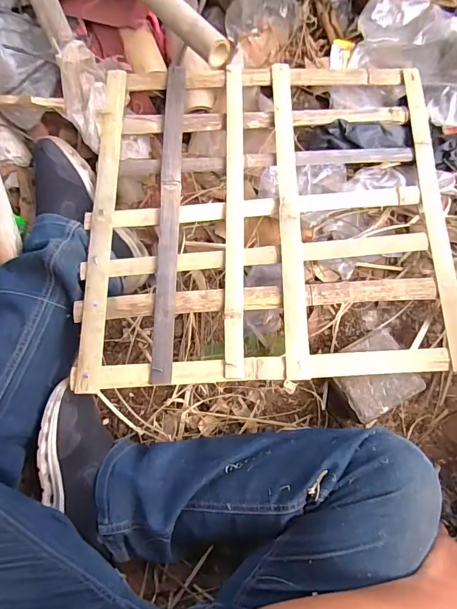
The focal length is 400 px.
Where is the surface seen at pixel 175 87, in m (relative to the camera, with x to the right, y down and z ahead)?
(-0.083, -0.344, 0.676)

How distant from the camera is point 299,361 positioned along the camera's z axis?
20.24 inches

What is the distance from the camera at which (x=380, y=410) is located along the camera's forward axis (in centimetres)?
50.2

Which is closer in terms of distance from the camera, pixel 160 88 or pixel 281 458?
pixel 281 458

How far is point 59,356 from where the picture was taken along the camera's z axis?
1.890 ft

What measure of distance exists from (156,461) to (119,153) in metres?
0.469

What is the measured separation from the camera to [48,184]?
629 mm

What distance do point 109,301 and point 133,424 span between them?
0.653 ft

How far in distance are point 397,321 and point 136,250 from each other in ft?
1.371

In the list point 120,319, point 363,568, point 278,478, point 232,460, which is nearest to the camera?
point 363,568

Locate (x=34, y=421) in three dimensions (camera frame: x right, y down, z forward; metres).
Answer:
(-0.259, 0.159, 0.531)

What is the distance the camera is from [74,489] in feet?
1.712

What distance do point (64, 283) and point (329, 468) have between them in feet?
1.392

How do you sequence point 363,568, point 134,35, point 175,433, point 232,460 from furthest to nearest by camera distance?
point 134,35, point 175,433, point 232,460, point 363,568

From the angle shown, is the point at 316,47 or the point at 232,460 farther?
the point at 316,47

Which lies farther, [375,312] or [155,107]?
[155,107]

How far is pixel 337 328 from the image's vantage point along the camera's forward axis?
1.960 ft

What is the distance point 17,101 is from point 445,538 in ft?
2.713

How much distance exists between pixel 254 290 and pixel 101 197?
0.272m

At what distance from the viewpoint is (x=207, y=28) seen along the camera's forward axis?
1.954 feet

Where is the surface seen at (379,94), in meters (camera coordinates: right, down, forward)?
(0.270, -0.368, 0.737)

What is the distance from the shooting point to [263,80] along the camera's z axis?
703mm

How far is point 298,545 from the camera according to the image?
0.414 meters
